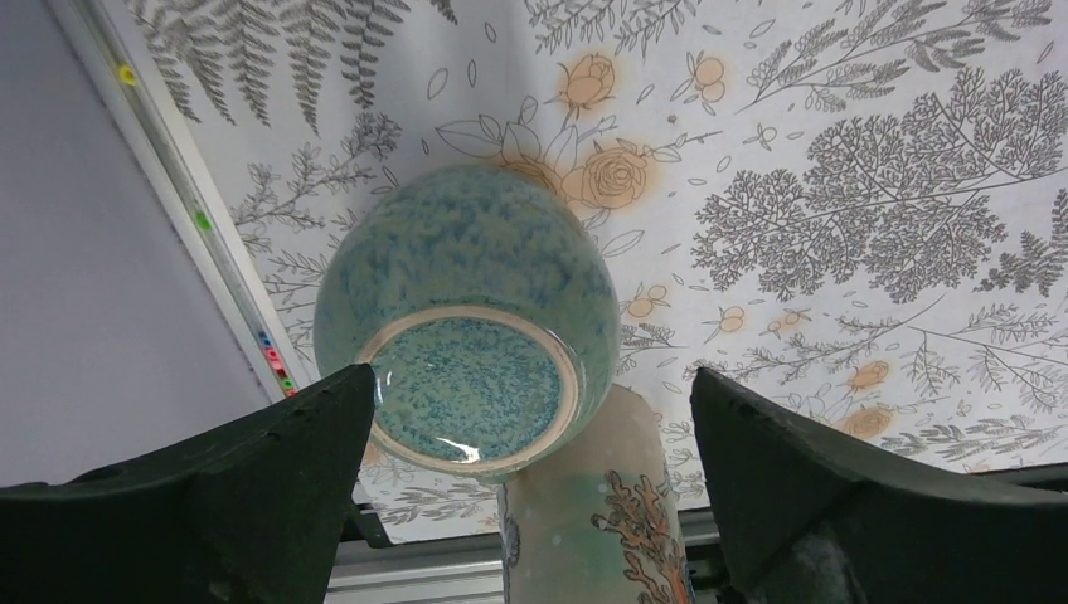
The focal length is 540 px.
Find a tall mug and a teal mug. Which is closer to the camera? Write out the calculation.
Tall mug: at (591, 534), depth ≈ 21.6 cm
Teal mug: at (469, 302), depth ≈ 15.0 cm
Compare the depths: 15.0 < 21.6
Answer: teal mug
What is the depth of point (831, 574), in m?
0.076
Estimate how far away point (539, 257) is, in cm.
15.9
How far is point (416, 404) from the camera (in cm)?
17.0
